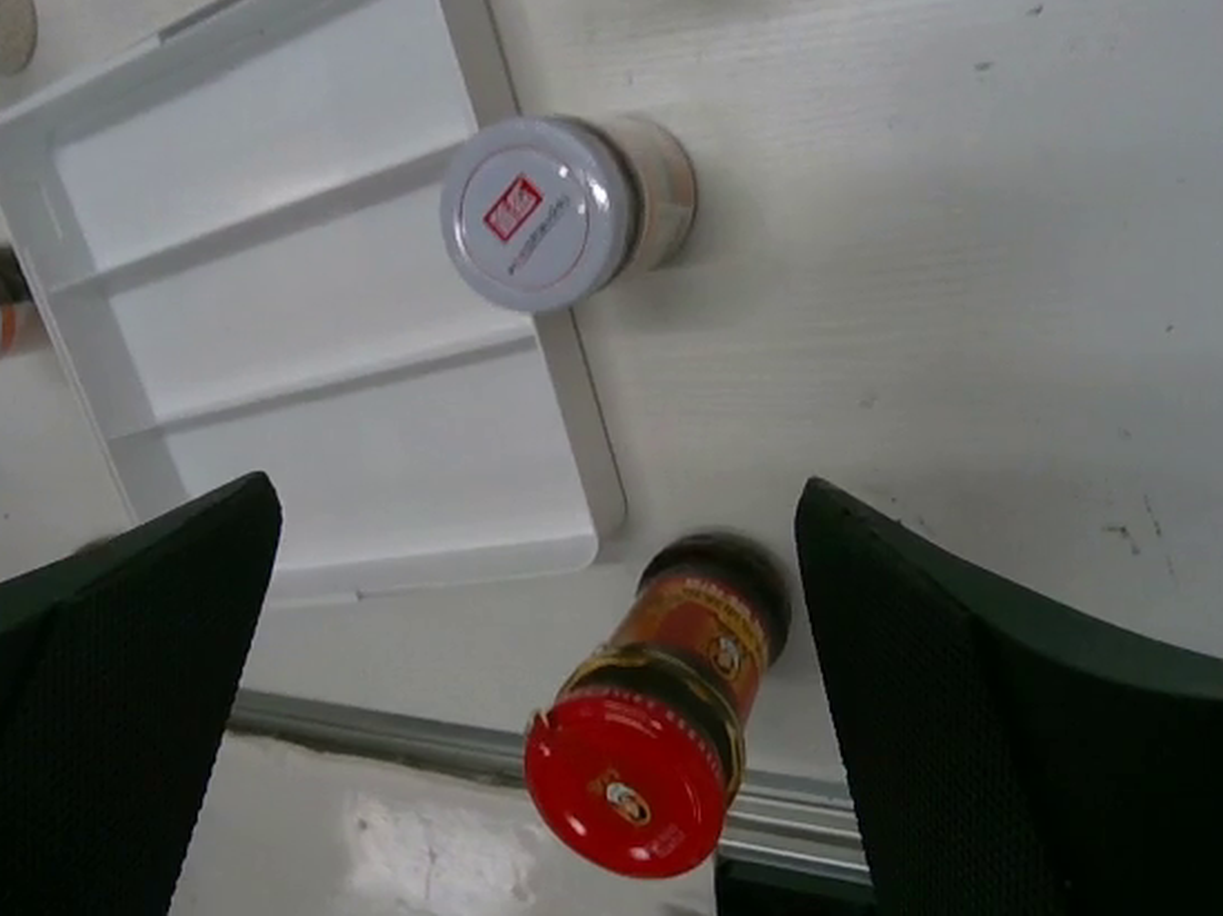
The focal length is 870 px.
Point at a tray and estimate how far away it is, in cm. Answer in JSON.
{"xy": [305, 336], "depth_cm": 43.2}
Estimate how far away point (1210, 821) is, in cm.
5.5
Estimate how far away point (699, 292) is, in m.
0.355
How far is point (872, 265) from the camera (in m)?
0.326
